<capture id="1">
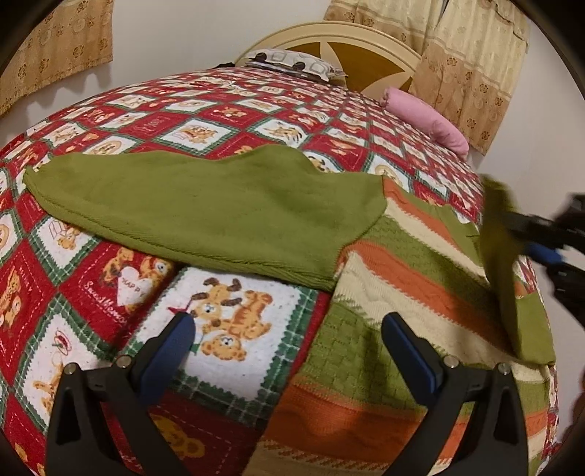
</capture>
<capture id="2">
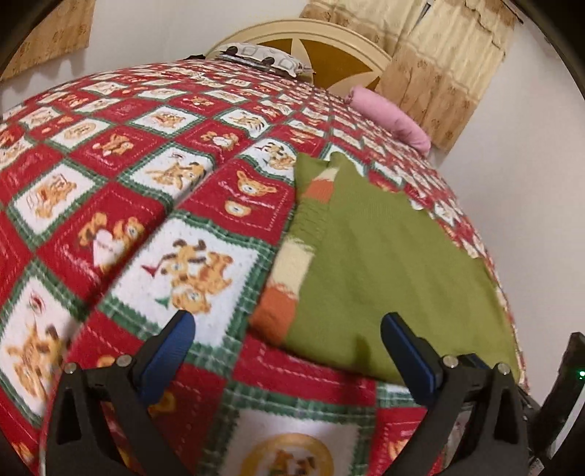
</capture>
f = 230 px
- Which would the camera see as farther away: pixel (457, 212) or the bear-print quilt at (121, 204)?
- pixel (457, 212)
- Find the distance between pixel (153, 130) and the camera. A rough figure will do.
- 8 in
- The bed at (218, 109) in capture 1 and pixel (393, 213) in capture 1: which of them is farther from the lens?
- the bed at (218, 109) in capture 1
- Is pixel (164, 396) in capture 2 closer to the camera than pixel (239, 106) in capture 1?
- yes
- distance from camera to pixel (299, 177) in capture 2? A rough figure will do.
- 9 in
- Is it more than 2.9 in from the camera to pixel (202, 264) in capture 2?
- yes
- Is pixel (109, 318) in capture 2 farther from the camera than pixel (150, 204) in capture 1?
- no
